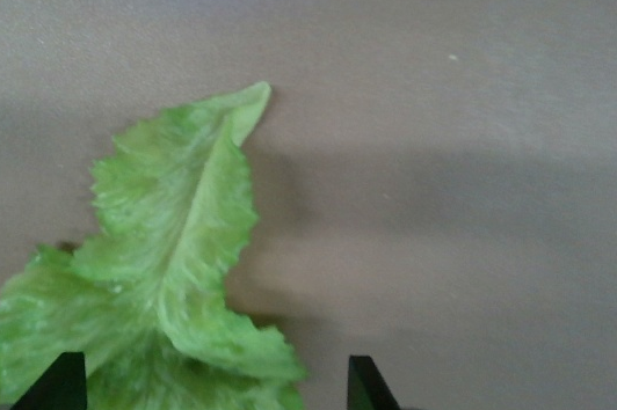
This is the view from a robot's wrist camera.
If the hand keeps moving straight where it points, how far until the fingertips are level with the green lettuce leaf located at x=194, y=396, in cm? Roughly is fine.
1 cm

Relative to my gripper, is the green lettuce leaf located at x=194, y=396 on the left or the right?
left

